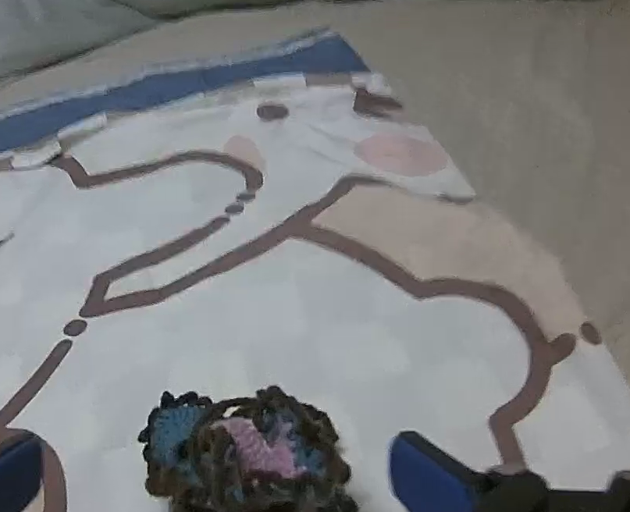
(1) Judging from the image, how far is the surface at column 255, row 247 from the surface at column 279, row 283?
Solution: 3.1 cm
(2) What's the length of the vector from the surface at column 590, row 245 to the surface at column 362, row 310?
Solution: 18.3 cm
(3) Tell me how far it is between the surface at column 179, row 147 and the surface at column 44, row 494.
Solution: 25.2 cm
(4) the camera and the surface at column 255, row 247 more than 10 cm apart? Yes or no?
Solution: Yes
